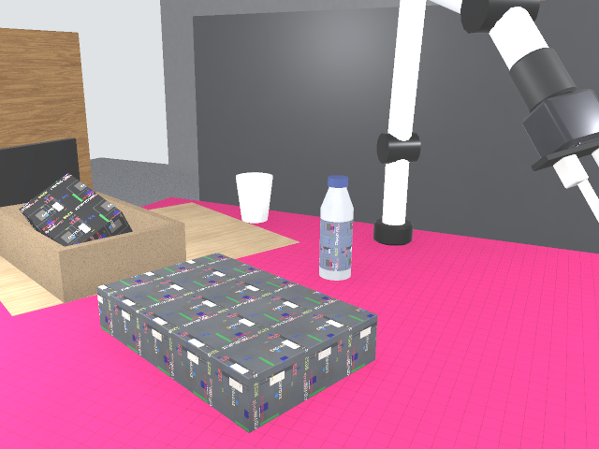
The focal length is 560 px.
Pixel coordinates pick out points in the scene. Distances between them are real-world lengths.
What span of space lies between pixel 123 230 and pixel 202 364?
1.296 feet

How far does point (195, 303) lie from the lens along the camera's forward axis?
62.0cm

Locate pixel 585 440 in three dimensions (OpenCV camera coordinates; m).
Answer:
(0.249, 0.188, 0.498)

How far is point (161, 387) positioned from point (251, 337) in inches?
4.22

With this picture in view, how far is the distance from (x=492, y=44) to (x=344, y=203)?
1.710ft

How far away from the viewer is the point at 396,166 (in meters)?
0.980

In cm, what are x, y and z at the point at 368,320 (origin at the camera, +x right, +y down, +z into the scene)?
(7.3, 10.1, 59.2)

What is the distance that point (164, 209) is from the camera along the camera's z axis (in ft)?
4.048

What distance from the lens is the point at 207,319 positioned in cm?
58.2

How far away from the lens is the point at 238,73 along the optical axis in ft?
4.393

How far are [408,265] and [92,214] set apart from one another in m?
0.506

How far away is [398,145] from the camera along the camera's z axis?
962mm

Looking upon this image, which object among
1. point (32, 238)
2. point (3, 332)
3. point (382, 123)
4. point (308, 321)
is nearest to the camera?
point (308, 321)

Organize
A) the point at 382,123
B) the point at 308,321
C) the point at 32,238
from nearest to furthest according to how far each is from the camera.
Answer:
the point at 308,321 < the point at 32,238 < the point at 382,123

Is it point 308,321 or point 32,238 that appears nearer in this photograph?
point 308,321

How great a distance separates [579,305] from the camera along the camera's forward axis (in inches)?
30.44

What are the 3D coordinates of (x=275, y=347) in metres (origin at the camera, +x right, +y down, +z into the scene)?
(-0.023, 0.117, 0.528)

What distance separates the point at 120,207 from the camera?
97.5cm

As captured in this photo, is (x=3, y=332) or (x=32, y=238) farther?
(x=32, y=238)

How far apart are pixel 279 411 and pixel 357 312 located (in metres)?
0.145

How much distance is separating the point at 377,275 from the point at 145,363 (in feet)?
1.310

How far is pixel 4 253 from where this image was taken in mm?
903
